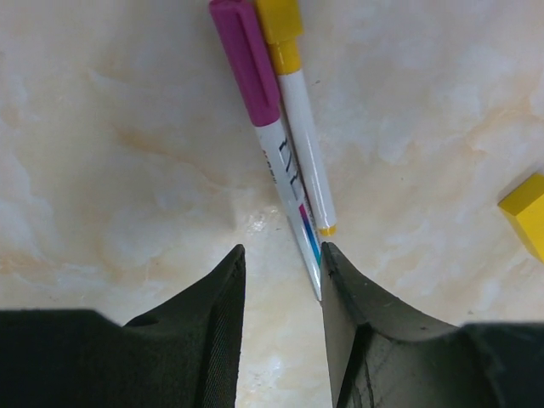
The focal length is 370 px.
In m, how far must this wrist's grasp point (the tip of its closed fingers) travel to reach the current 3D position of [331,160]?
0.04

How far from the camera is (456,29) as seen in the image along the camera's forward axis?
13.7cm

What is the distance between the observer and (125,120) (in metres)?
0.13

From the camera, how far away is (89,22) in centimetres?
11.6

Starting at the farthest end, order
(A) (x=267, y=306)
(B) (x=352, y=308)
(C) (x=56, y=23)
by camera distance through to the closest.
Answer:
(A) (x=267, y=306) > (C) (x=56, y=23) > (B) (x=352, y=308)

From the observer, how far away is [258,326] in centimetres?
19.2

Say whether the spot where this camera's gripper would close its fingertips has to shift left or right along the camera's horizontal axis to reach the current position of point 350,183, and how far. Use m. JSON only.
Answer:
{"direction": "right", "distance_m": 0.029}

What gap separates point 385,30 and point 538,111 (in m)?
0.09

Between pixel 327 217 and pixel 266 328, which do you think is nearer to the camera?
pixel 327 217

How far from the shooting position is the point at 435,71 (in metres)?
0.14

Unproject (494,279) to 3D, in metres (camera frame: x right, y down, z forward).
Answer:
(0.131, 0.044, 0.211)

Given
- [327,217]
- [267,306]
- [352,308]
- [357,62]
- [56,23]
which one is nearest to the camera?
[352,308]

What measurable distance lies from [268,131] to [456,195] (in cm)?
10.3

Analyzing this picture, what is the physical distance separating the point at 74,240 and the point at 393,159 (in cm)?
13.7

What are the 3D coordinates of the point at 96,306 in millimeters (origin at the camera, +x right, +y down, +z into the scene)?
(-79, 46, 167)

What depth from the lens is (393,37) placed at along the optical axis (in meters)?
0.13

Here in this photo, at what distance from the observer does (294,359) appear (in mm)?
210

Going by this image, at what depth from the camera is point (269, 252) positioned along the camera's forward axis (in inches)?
6.72

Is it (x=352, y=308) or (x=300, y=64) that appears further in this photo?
(x=300, y=64)

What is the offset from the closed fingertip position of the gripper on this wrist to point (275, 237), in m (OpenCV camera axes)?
(-0.004, -0.004, 0.018)

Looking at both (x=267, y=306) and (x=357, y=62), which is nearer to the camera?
(x=357, y=62)

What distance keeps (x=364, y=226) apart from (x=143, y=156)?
102 mm

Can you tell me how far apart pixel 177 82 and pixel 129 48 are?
0.02 m

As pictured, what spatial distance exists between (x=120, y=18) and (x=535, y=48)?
160 mm

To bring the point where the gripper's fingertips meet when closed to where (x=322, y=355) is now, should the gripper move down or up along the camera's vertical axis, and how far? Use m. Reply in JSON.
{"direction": "down", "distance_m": 0.069}

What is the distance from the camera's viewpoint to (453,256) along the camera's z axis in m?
0.20

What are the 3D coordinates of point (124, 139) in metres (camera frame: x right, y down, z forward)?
(-0.053, -0.023, 0.135)
